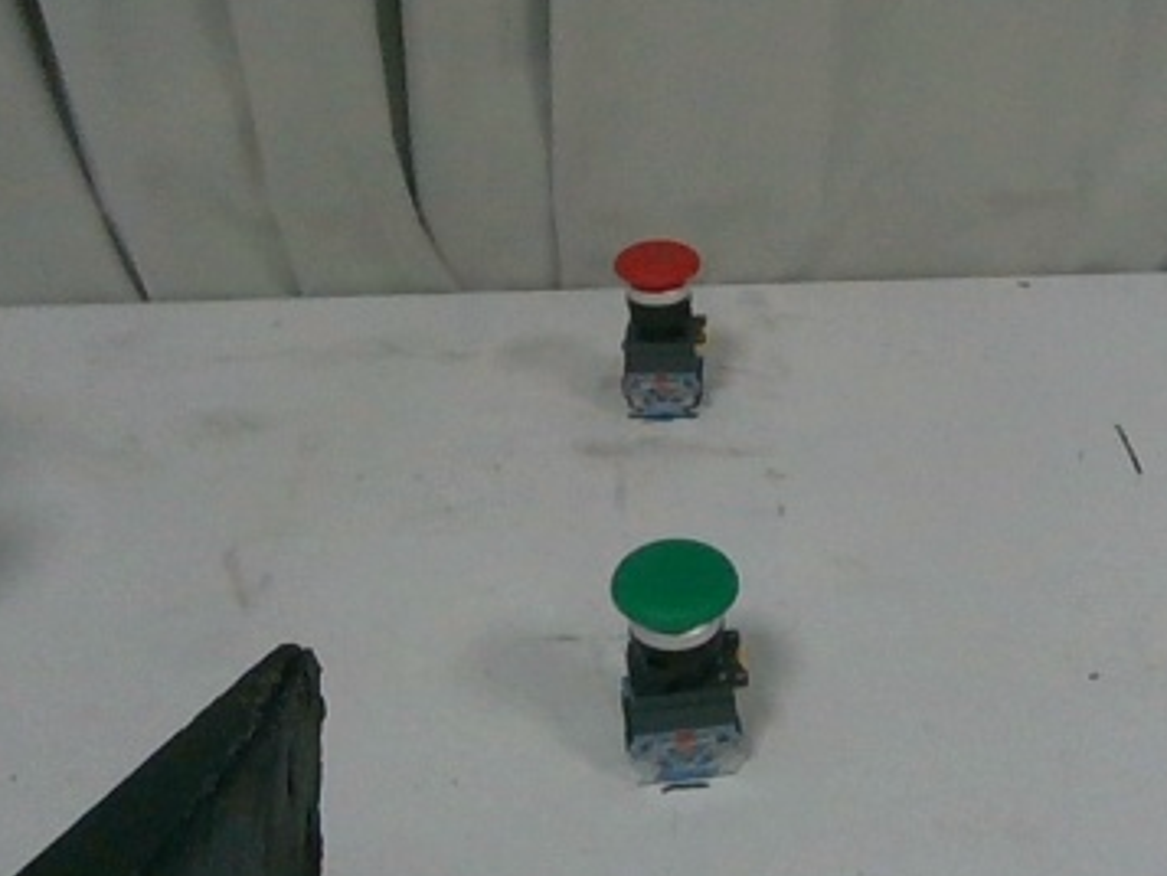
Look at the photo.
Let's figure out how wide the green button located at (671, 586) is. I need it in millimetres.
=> 37 mm
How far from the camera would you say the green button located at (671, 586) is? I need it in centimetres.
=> 39 cm
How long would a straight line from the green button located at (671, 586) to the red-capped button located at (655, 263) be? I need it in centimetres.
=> 22 cm
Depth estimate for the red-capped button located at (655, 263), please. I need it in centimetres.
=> 58 cm
